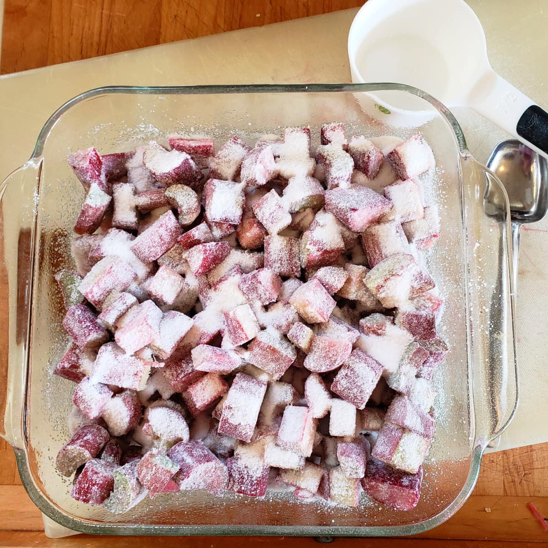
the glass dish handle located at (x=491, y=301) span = 0.140 meters.
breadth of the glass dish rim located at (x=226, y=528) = 0.221 meters.
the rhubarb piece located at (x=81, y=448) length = 0.030 meters.
